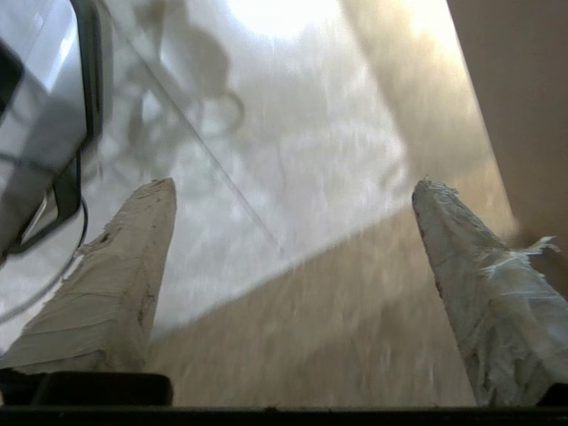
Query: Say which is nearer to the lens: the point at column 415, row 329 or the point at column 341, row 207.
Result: The point at column 415, row 329.
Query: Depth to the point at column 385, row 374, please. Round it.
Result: 58 cm.
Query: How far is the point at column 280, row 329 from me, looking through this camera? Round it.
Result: 77 cm.
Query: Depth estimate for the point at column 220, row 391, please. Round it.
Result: 73 cm.
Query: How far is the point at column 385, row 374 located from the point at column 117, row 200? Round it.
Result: 59 cm.
